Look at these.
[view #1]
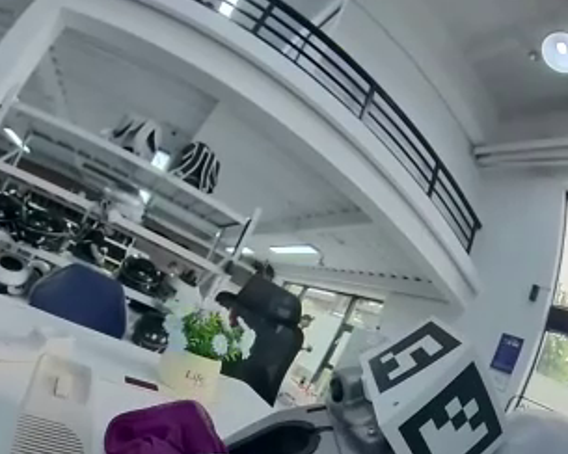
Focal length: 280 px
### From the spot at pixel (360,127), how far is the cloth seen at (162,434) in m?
approx. 2.72 m

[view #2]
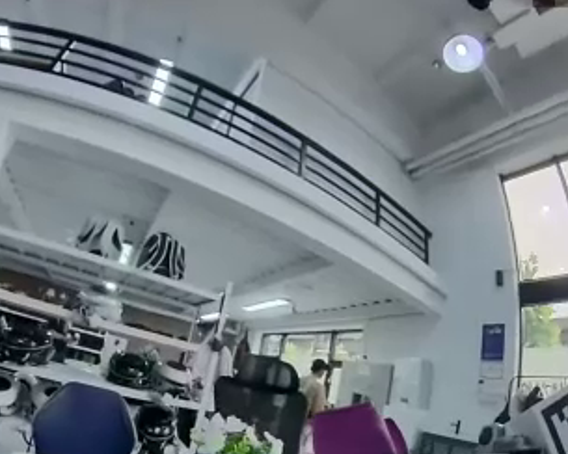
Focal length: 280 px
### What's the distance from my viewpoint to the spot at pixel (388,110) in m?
approx. 4.98 m

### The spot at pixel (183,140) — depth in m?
approx. 2.16 m

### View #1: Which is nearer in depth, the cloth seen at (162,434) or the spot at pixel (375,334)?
the cloth seen at (162,434)

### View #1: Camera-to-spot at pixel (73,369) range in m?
approx. 0.18 m

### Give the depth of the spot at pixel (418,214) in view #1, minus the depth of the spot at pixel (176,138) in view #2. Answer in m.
0.89 m

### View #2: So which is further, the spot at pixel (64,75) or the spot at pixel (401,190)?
the spot at pixel (401,190)

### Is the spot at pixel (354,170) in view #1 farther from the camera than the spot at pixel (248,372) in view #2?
yes

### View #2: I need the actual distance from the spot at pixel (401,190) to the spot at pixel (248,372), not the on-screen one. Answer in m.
approx. 4.13 m

